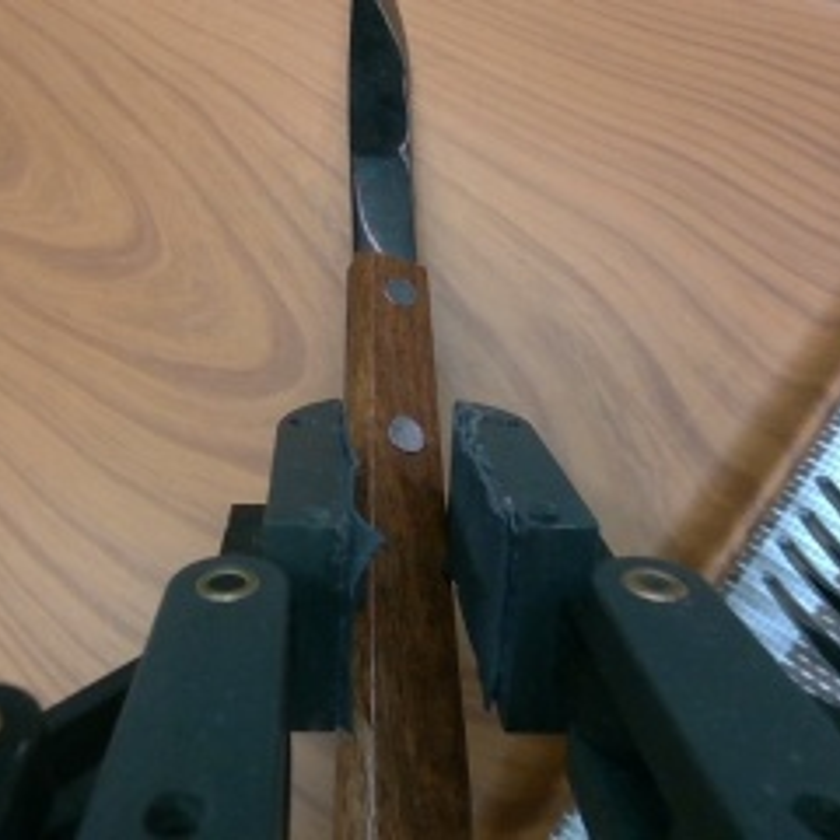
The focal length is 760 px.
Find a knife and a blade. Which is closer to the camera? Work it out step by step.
Knife: pixel (400, 761), depth ≈ 7.2 cm
Blade: pixel (379, 50), depth ≈ 16.8 cm
Depths: 7.2 < 16.8
Answer: knife
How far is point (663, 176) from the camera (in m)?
0.150
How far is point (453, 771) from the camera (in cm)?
7.2
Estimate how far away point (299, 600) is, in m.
0.073
